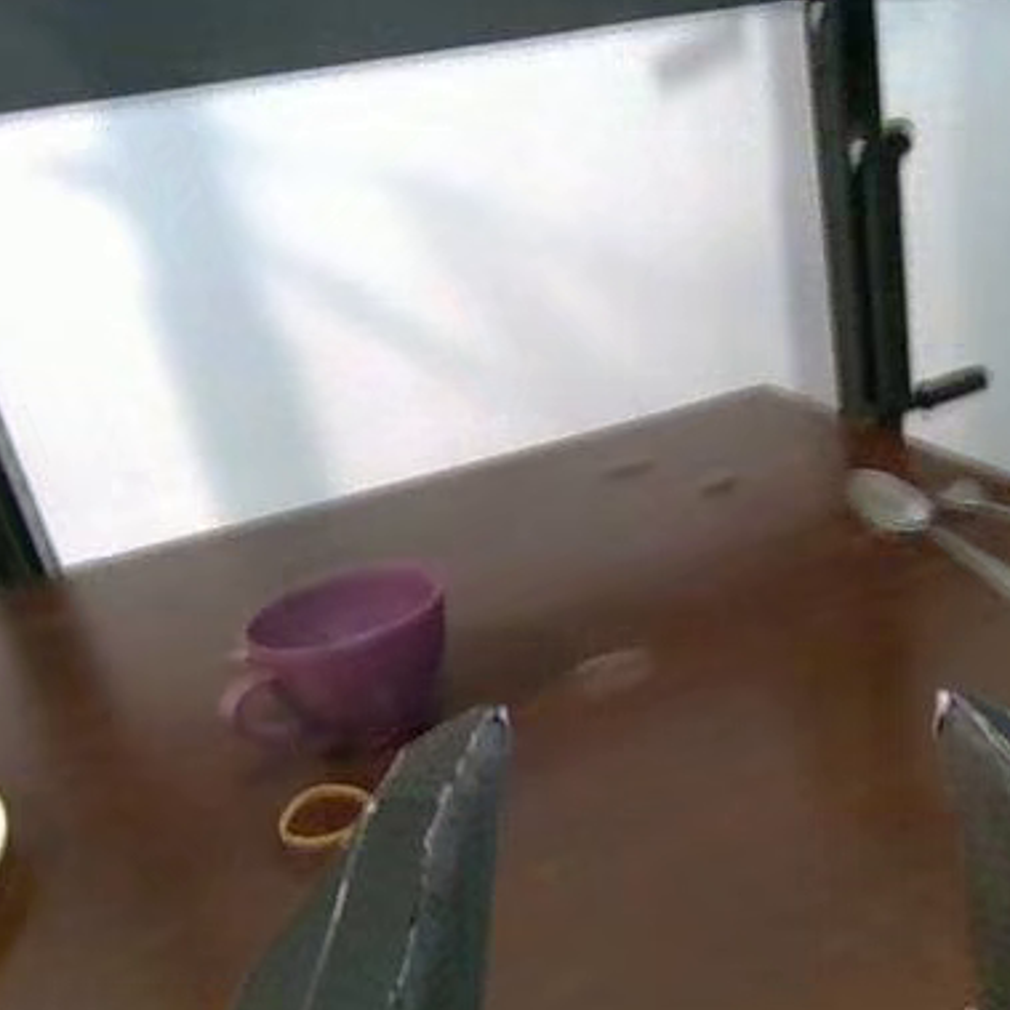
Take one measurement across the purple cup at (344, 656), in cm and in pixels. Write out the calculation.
True size ~ 8.0 cm
Edge pixels: (243, 656), (441, 656)
Size in pixels = 441 - 243 = 198 px
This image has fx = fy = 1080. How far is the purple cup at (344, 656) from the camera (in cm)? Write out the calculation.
Depth = focal length * true size / size in pixels = 1080 * 8.0 / 198 = 43.6 cm
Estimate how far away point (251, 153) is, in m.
0.861
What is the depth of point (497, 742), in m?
0.103
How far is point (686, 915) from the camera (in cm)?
34.7
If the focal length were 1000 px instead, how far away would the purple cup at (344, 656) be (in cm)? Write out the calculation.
Depth = focal length * true size / size in pixels = 1000 * 8.0 / 198 = 40.4 cm
